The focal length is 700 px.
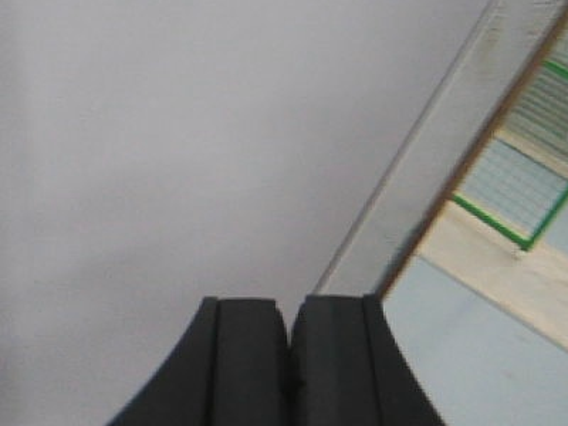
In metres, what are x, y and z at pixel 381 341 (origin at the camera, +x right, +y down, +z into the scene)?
(0.014, 0.018, 0.101)

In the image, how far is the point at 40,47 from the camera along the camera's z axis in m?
0.31

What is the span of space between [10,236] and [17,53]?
96 millimetres

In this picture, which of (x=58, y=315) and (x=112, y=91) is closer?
(x=112, y=91)

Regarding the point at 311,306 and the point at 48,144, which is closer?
the point at 311,306

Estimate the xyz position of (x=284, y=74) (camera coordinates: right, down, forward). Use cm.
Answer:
(0.0, -6.8, 33.8)

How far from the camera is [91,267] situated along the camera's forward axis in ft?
1.22

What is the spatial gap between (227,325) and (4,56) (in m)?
0.25

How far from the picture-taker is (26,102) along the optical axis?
32.2 cm

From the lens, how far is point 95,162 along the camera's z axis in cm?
34.2

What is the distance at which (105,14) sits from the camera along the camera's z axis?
309 mm

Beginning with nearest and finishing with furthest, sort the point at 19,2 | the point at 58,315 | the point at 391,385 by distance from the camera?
the point at 391,385 < the point at 19,2 < the point at 58,315

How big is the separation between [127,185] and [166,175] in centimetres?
2.0

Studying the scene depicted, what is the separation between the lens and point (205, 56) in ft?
1.07

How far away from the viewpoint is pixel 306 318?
0.10m

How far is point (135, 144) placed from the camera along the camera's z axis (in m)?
0.34

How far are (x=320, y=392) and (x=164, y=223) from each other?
0.932ft
